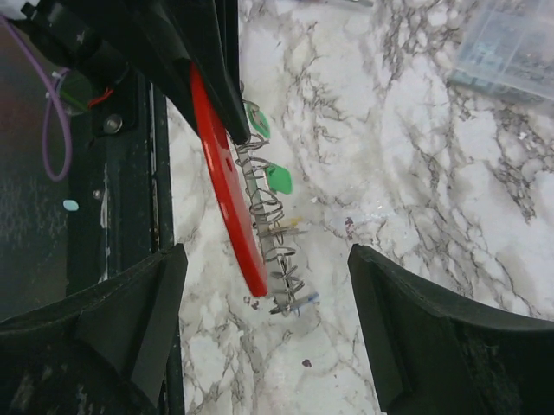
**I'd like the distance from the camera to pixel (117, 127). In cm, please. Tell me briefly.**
From where the picture was taken, pixel (117, 127) is about 46.7 centimetres away.

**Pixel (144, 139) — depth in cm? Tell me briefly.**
From the lens, pixel (144, 139) is about 46.1 centimetres away.

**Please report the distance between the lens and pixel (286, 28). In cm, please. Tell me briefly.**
Pixel (286, 28) lies at roughly 44.8 centimetres from the camera.

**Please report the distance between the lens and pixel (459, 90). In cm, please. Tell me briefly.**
The range from the camera to pixel (459, 90) is 37.1 centimetres.

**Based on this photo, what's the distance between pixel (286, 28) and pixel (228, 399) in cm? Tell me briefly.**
From pixel (286, 28) to pixel (228, 399) it is 45.5 centimetres.

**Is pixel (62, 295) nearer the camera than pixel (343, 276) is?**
no

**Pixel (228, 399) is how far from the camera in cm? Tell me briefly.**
From the viewpoint of this photo, pixel (228, 399) is 35.3 centimetres away.

